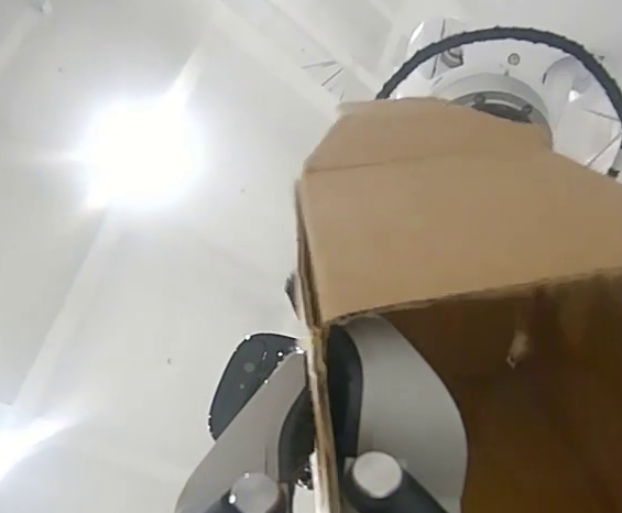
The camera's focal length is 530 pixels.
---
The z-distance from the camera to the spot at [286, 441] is 9.6 centimeters.
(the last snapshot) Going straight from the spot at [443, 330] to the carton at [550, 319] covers 3.4 centimeters.
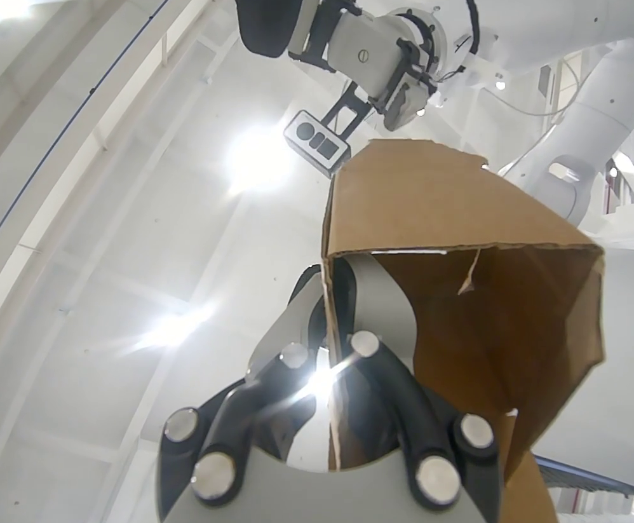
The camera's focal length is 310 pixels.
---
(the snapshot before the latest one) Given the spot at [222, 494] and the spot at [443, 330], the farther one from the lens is the spot at [443, 330].
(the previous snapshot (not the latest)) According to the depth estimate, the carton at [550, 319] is 17.0 centimeters from the camera.
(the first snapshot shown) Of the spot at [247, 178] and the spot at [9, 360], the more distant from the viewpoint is the spot at [247, 178].
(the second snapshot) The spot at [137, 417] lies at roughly 383.0 centimeters from the camera.
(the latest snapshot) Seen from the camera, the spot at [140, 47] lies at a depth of 366.7 centimeters.
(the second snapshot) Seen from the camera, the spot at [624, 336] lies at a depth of 25.8 centimeters.
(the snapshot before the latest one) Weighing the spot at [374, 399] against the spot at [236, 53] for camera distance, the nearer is the spot at [374, 399].
